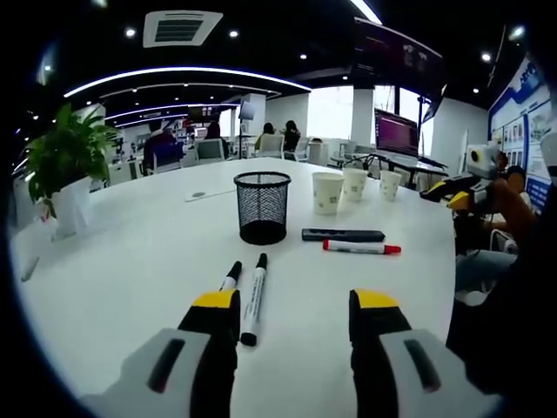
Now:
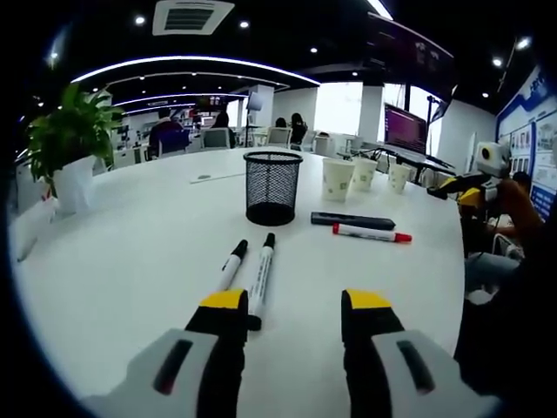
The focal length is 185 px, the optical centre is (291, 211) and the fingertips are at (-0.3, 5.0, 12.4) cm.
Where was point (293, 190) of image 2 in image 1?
[284, 209]
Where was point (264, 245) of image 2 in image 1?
[256, 266]
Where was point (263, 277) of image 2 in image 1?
[256, 298]
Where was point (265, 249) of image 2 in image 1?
[258, 270]
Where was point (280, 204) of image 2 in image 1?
[272, 221]
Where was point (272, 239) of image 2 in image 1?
[265, 259]
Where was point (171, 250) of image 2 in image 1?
[171, 272]
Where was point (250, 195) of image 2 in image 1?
[242, 216]
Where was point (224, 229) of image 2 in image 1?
[219, 248]
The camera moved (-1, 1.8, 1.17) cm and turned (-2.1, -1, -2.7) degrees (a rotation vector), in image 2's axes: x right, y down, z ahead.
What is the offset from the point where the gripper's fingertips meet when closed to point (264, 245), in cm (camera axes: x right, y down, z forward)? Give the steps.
Same point in image 1: (256, 266)
Lens distortion: too large to triangulate
Depth ≈ 21.9 cm
Right of the camera = (x - centre x) · depth / focal length = (264 - 291) · 21.9 / 185 = -3.2 cm
Down from the camera = (y - centre y) · depth / focal length = (245 - 211) · 21.9 / 185 = 4.0 cm
Offset = (right, down, depth) - fingertips = (-3.2, 4.0, 21.9) - (-0.3, 5.0, 12.4) = (-2.9, -1.0, 9.5) cm
Between the fingers? no
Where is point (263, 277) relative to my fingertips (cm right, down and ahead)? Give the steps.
Same point in image 1: (256, 298)
Lens distortion: too large to triangulate
Depth ≈ 16.7 cm
Right of the camera ≈ -2.7 cm
Down from the camera ≈ 6.3 cm
Offset = (right, down, depth) - fingertips = (-2.7, 6.3, 16.7) - (-0.3, 5.0, 12.4) = (-2.4, 1.3, 4.3) cm
Between the fingers? no
